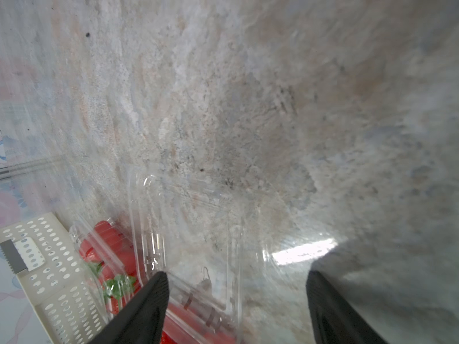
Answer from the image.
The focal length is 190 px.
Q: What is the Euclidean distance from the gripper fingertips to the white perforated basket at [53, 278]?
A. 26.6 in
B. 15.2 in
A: B
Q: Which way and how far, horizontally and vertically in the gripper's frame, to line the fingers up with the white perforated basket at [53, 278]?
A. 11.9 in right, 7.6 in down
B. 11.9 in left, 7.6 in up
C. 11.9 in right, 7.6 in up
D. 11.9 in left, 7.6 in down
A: D
